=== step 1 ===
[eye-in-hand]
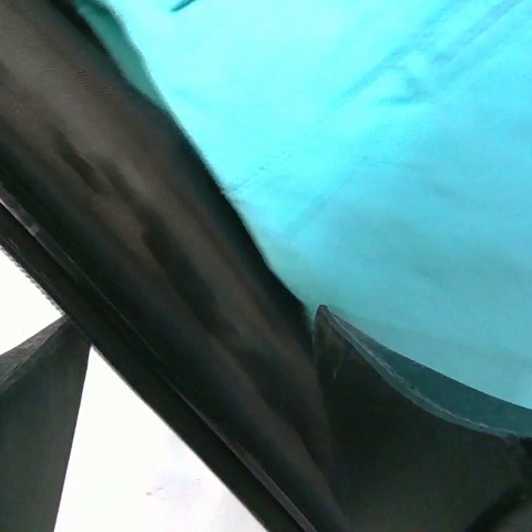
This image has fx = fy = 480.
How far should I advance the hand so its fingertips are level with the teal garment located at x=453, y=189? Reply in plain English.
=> The teal garment located at x=453, y=189: 2.4 centimetres.
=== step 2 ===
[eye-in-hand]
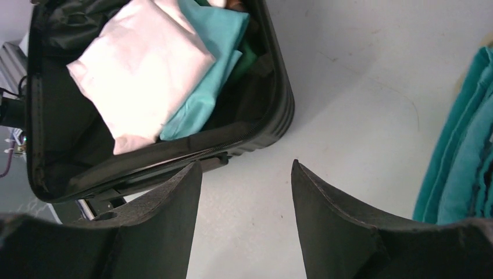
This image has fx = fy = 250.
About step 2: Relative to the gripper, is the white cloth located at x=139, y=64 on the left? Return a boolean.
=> true
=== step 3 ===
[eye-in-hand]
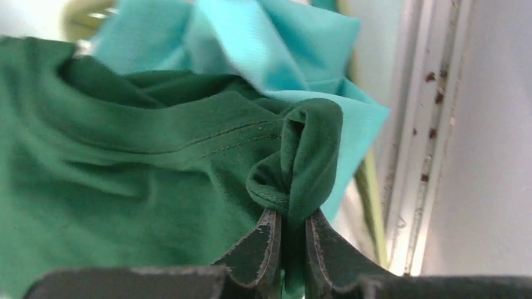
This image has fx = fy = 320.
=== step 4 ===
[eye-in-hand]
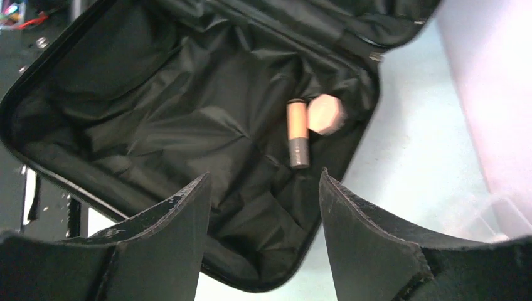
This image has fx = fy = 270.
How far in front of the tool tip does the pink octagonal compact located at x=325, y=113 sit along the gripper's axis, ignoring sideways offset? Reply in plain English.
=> 24.2 centimetres forward.
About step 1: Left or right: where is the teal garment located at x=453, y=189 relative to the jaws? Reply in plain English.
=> Right, as far as I can tell.
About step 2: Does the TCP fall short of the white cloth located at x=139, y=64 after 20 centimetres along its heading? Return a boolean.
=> true
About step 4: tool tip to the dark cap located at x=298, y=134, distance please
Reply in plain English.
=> roughly 30.4 centimetres
